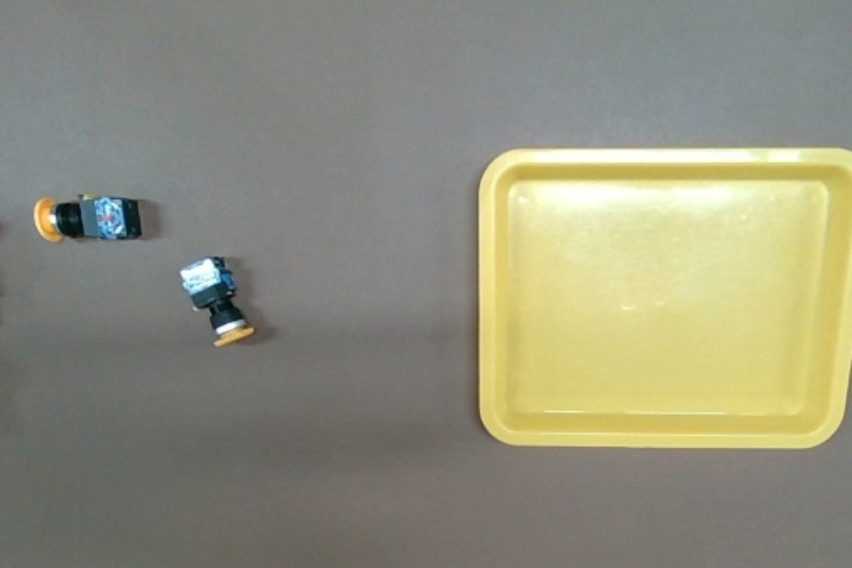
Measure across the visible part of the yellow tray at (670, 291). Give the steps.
True size ≈ 26.0 cm
Edge pixels: (677, 151), (677, 445)
Apparent size = 445 - 151 = 294 px
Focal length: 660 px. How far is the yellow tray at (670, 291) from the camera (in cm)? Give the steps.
Distance from the camera = focal length · true size / apparent size = 660 · 26.0 / 294 = 58.4 cm
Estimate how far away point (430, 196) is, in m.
0.59
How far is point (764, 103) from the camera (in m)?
0.56
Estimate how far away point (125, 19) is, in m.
0.57
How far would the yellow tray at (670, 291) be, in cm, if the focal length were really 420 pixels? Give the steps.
Distance from the camera = focal length · true size / apparent size = 420 · 26.0 / 294 = 37.1 cm
